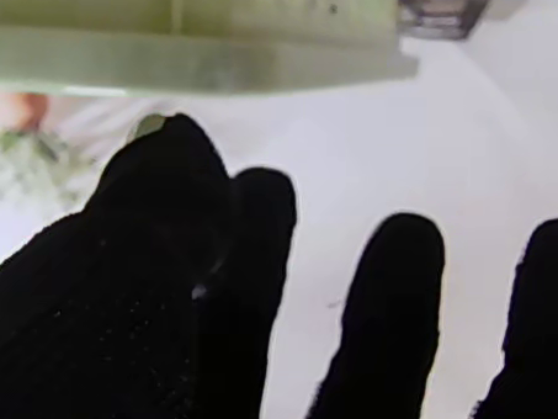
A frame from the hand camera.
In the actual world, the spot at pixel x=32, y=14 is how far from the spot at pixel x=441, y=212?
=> 49.5 cm
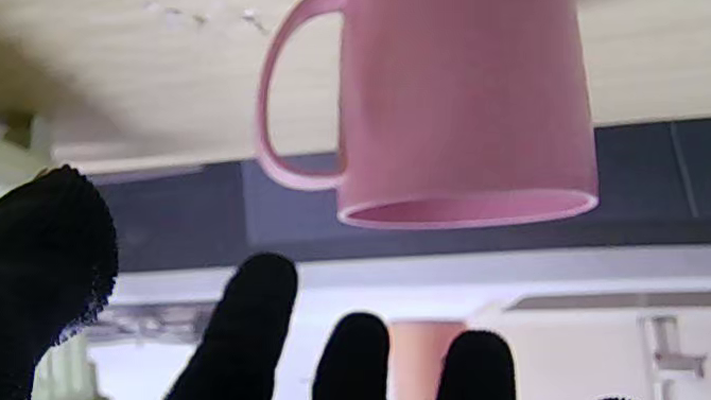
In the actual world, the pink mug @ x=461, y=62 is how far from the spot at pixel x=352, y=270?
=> 39.3 cm
